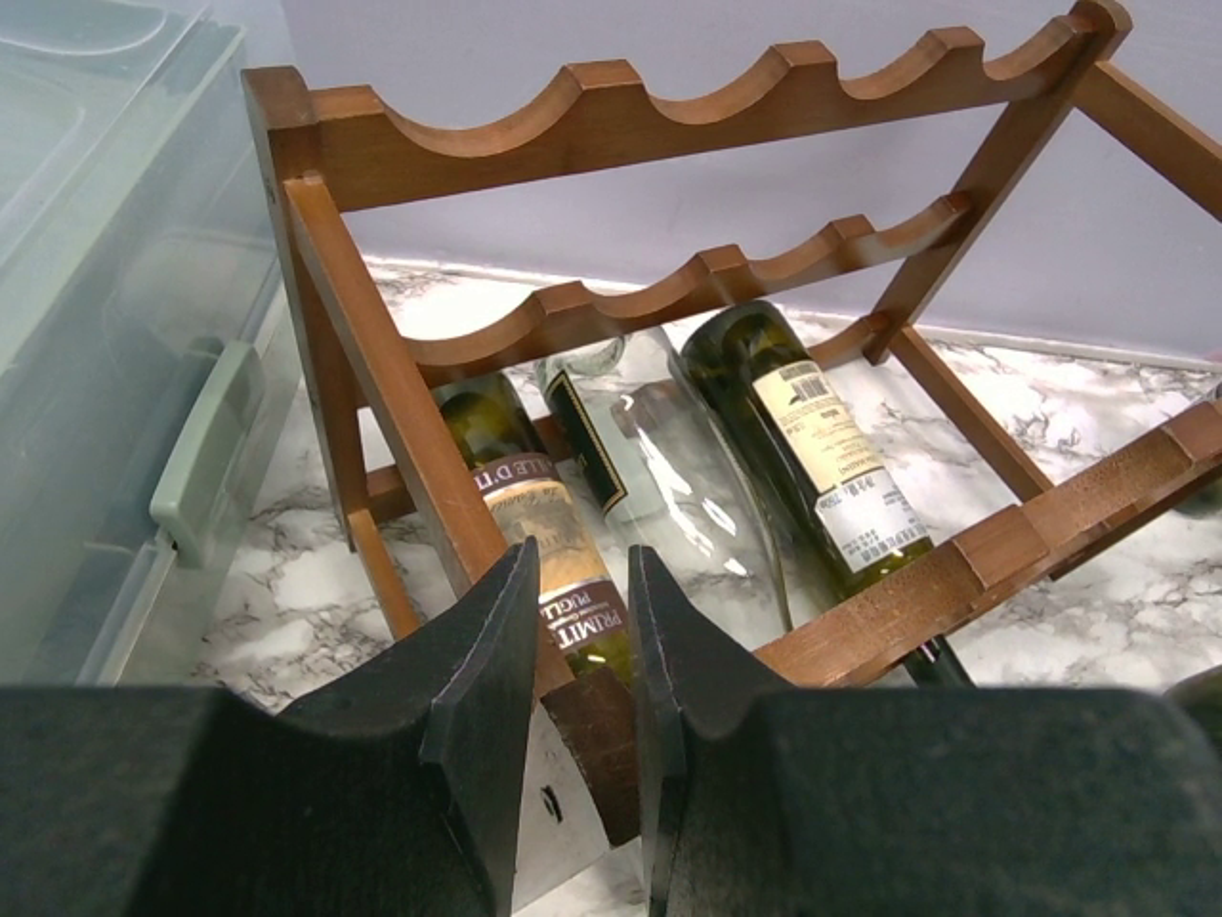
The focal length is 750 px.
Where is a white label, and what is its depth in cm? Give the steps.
Pixel: (867, 516)
Opposite edges: (851, 482), (888, 553)
Size in pixels = √((888 − 851)² + (553 − 482)²) = 80 px
Physical size ≈ 4.4 cm
Depth = focal length × physical size / size in pixels = 750 × 4.4 / 80 = 41.3 cm
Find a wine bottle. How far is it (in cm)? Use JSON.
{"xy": [516, 476], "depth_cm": 37.1}
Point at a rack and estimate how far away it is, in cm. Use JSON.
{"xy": [337, 151], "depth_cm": 23.0}
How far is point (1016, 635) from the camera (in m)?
0.48
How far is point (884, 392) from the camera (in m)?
0.58
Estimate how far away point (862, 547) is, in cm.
41.0
